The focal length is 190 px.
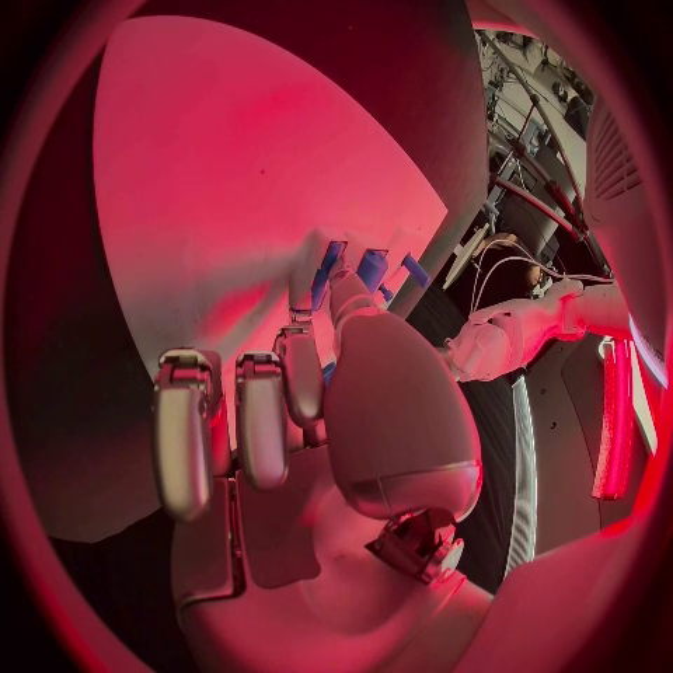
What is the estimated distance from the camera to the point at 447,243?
43.1 cm

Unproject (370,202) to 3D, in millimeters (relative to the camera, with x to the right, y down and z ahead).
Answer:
(30, -81, 128)

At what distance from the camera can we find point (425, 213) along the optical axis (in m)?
0.206

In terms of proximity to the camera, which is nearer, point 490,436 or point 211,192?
point 211,192

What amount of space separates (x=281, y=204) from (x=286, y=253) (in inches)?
1.09

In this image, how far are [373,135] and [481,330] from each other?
34.7cm

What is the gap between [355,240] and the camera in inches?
4.95

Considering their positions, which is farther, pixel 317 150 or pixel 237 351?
pixel 237 351

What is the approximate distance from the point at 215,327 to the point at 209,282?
1.16 inches

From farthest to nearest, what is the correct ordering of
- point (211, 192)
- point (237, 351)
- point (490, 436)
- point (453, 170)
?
point (490, 436), point (453, 170), point (237, 351), point (211, 192)

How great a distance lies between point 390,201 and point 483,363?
0.310m

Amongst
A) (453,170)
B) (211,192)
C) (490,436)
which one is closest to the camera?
(211,192)

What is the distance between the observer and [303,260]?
0.402ft

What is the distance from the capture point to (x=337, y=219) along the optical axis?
0.386 feet

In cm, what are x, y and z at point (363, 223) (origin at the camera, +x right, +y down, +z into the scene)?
(2.6, -7.2, 13.9)

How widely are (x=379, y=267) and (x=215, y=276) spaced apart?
112mm

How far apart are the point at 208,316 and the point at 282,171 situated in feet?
0.244

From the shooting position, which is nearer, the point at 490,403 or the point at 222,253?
the point at 222,253

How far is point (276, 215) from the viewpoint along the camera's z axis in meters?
0.087

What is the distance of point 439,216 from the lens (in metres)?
0.249

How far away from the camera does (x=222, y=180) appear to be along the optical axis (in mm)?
58

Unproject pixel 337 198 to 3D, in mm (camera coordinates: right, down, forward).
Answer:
(4, -68, 105)

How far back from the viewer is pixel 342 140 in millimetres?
79
